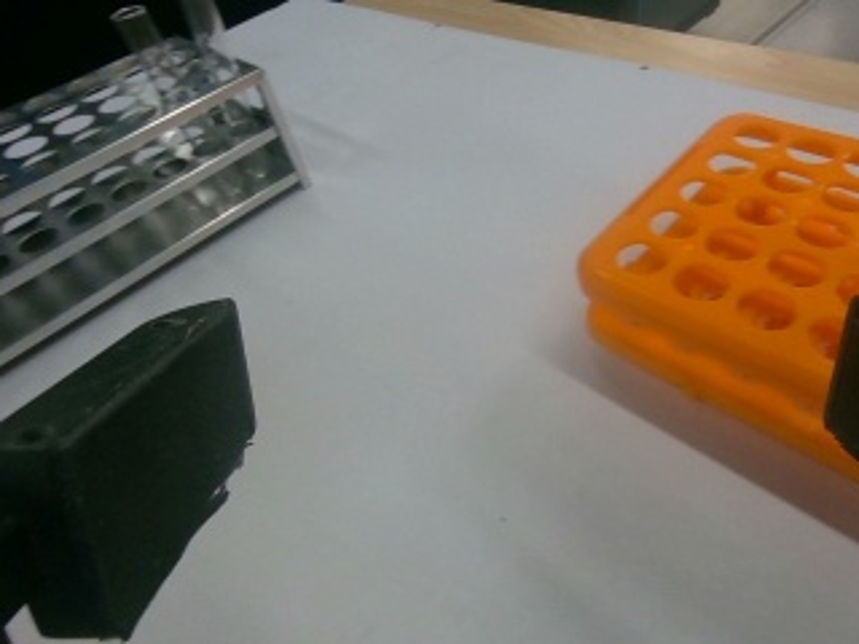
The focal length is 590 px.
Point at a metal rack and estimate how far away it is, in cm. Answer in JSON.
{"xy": [111, 221], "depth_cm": 28.3}
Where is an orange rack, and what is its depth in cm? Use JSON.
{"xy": [728, 269], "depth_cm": 19.5}
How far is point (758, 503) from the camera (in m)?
0.19
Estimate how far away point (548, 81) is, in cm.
40.3
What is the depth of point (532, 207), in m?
0.31
